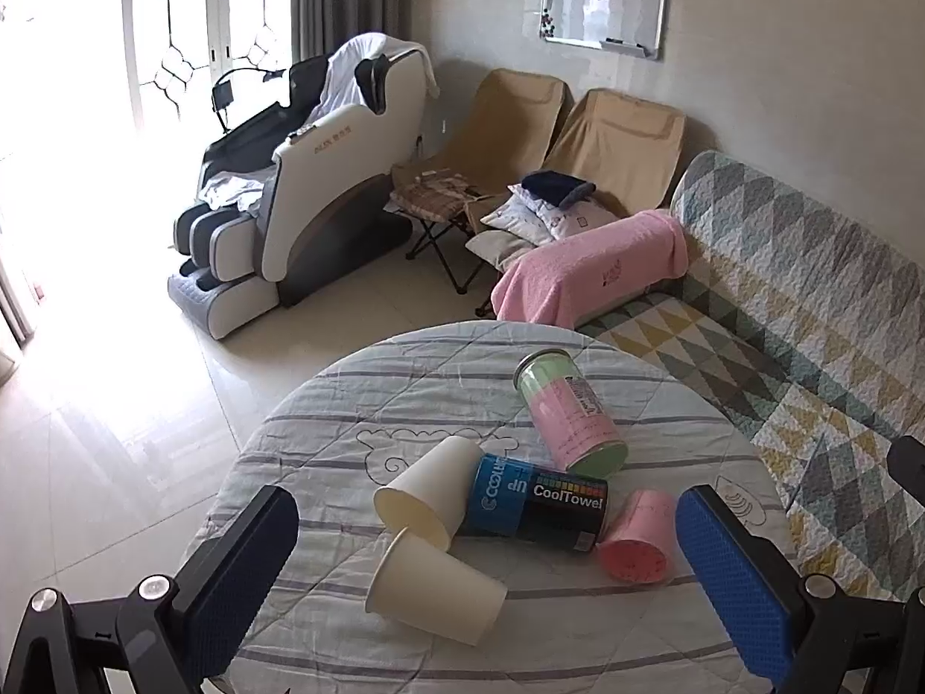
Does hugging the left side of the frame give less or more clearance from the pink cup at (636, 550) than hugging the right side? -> more
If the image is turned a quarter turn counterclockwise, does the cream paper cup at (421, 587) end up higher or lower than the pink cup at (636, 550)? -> lower
